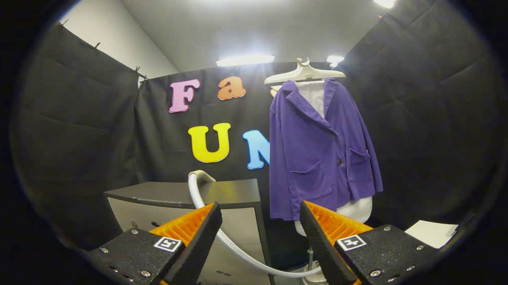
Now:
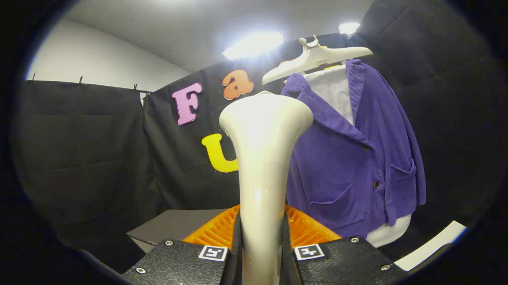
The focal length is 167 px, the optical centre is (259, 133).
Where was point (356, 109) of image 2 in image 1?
[326, 108]
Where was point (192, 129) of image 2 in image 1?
[181, 118]
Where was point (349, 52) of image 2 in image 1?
[329, 73]
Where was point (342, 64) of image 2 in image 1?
[322, 80]
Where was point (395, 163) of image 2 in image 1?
[353, 148]
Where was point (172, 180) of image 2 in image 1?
[149, 162]
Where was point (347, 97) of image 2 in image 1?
[321, 101]
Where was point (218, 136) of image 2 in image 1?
[205, 128]
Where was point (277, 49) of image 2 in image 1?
[270, 65]
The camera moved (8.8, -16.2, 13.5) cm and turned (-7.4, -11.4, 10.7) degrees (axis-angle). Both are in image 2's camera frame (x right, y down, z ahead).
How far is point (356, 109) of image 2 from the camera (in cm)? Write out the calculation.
In image 1: (326, 108)
Lens distortion: too large to triangulate
Depth ~ 36.1 cm
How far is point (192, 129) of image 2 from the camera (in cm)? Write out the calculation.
In image 1: (181, 118)
Lens distortion: too large to triangulate
Depth ~ 108.8 cm
